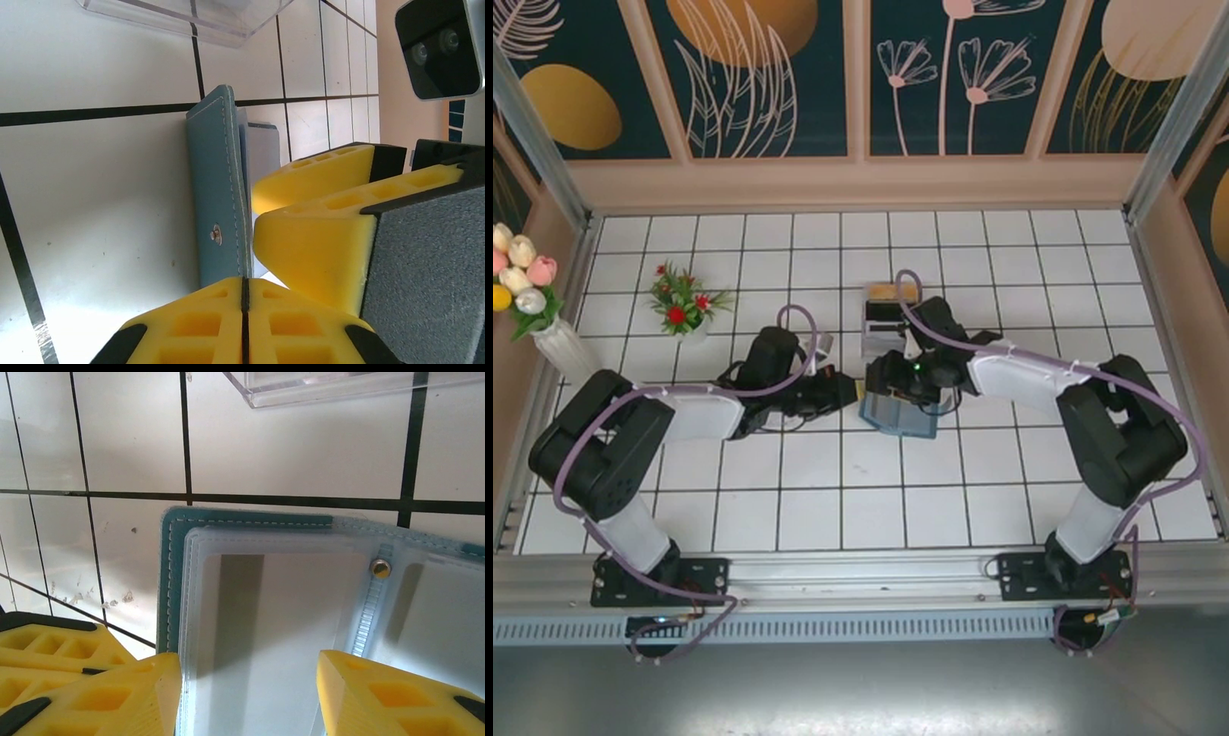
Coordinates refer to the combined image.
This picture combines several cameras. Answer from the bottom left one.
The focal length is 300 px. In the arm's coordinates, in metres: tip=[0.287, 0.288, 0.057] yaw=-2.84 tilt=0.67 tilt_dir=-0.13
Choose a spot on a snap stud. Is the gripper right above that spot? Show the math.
Snap stud: at (380, 568)
Going straight down, the gripper lands at: (309, 619)
Gap right in the picture ≈ 0.029 m
Gap up in the picture ≈ 0.028 m
Picture right, in the arm's axes = (cos(yaw), sin(yaw)) = (cos(-2.84), sin(-2.84)) = (-0.955, -0.297)
Picture up, in the arm's axes = (-sin(yaw), cos(yaw)) = (0.297, -0.955)
Move = gap right × picture right + gap up × picture up = 0.029 × (-0.955, -0.297) + 0.028 × (0.297, -0.955) = (-0.019, -0.035) m
Goal = tip + move = (0.287, 0.288) + (-0.019, -0.035) = (0.268, 0.253) m
Distance to move = √((-0.019)² + (-0.035)²) = 0.040 m
Lined up (within 0.02 m)? 0.040 ≥ 0.02, so no
